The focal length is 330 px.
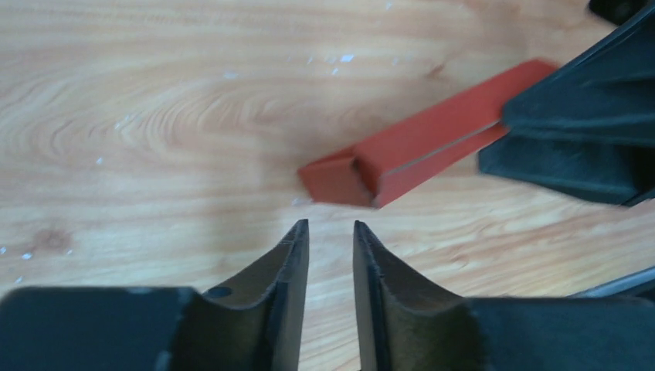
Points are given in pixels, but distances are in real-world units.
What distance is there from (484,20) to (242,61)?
0.20 m

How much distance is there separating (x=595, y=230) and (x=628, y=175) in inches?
7.43

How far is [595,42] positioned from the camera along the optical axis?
0.33 metres

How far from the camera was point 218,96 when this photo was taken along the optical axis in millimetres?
196

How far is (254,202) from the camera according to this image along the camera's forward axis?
20.2cm

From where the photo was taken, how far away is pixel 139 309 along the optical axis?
0.105ft

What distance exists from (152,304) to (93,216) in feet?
0.57

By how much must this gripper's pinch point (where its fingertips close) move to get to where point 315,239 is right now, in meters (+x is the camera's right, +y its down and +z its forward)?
(-0.010, 0.016, 0.066)

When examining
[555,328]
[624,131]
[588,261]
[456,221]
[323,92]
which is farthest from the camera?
[588,261]

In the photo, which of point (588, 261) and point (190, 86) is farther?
point (588, 261)

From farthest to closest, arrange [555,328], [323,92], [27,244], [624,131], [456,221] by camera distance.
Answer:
[456,221], [323,92], [27,244], [624,131], [555,328]

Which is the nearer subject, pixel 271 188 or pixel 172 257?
pixel 172 257

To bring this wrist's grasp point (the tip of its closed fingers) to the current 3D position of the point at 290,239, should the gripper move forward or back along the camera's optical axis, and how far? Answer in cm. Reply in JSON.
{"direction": "back", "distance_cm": 3.1}

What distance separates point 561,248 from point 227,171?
11.74 inches

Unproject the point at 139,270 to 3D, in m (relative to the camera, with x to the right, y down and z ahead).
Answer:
(-0.104, 0.044, 0.178)

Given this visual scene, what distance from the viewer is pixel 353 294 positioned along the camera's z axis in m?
0.22

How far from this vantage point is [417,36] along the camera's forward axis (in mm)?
250

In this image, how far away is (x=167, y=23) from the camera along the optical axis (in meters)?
0.19

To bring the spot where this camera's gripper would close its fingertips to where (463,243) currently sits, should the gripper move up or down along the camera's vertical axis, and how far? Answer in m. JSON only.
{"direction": "down", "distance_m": 0.025}

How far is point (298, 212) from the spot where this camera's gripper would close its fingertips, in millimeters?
66

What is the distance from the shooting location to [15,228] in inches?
6.27

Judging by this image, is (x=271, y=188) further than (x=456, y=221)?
No

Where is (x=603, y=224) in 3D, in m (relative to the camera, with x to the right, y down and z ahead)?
(0.268, 0.036, 0.327)

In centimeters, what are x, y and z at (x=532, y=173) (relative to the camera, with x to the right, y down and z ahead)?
(10.7, -0.8, 17.8)

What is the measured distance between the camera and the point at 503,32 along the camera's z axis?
283mm

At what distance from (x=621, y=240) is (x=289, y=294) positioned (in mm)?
398

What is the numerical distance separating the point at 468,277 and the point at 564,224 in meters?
0.12
